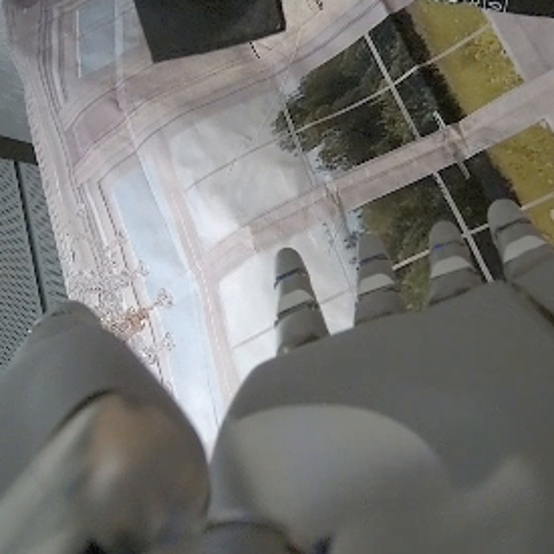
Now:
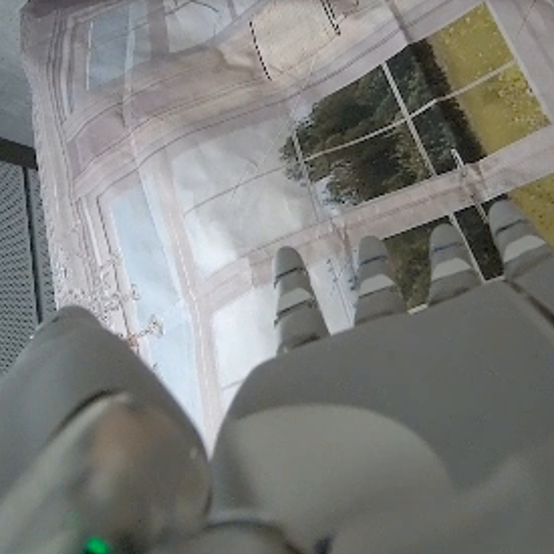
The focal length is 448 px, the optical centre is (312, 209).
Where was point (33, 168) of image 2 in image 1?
[26, 161]
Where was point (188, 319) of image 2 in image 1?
[196, 288]
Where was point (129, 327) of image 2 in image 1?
[140, 301]
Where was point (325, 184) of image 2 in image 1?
[317, 153]
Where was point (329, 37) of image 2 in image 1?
[312, 12]
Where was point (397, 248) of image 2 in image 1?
[388, 208]
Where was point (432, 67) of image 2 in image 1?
[412, 35]
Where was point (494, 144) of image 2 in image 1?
[473, 104]
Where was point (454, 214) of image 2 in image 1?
[438, 172]
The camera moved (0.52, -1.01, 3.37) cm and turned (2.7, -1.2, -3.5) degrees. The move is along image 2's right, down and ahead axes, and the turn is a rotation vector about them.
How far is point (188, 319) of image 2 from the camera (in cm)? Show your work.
In image 1: (196, 288)
Lens distortion: small, but non-square pixels can throw off triangulation
Depth ≈ 52.9 cm
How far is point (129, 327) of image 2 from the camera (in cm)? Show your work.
In image 1: (140, 301)
Lens distortion: small, but non-square pixels can throw off triangulation
Depth ≈ 58.4 cm
